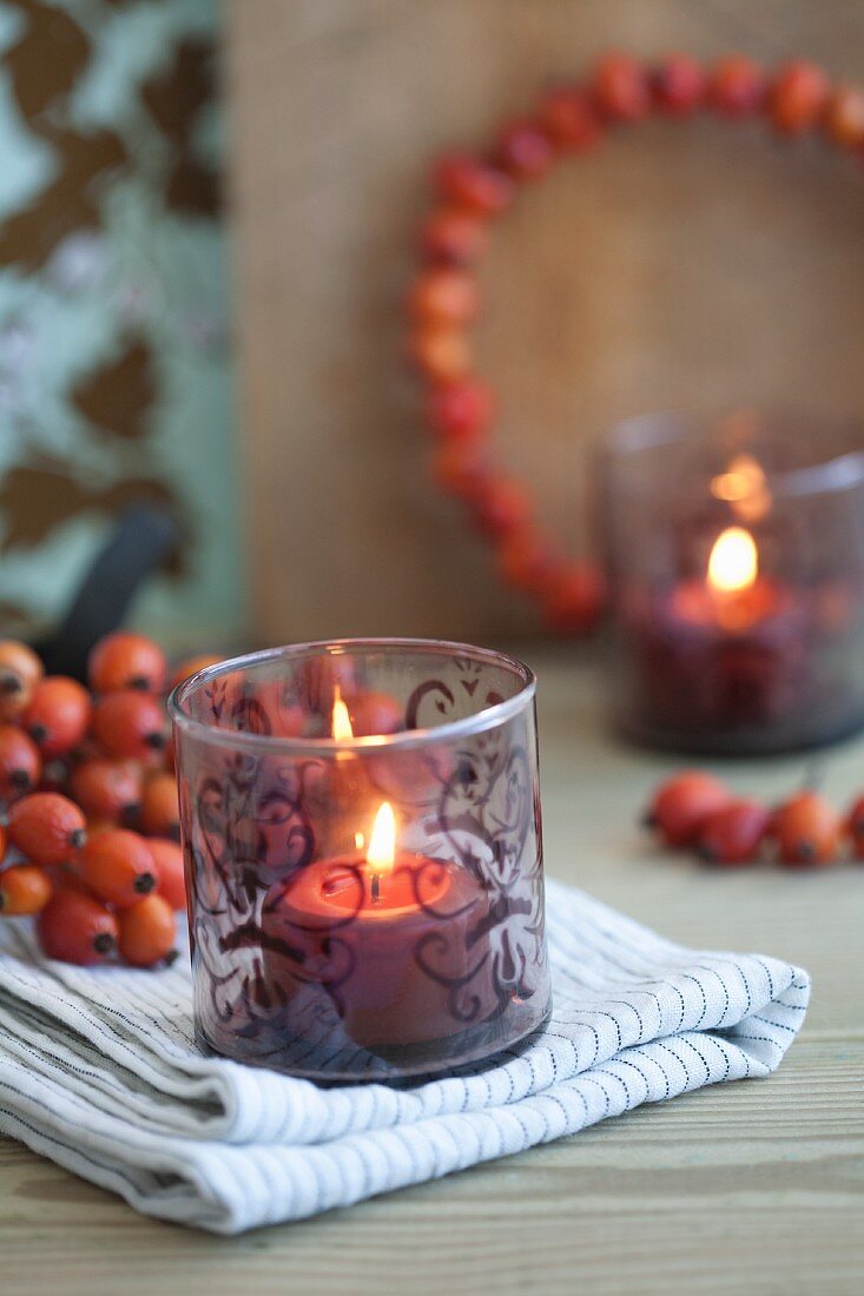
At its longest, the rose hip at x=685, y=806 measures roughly 2.0 cm.
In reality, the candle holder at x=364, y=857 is 8.3 cm wide.
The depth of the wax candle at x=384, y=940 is 44.3 cm.
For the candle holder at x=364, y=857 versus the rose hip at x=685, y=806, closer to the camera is the candle holder.
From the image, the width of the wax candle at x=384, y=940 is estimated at 4.7 cm.
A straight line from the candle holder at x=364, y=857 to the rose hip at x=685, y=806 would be 16.8 cm long.
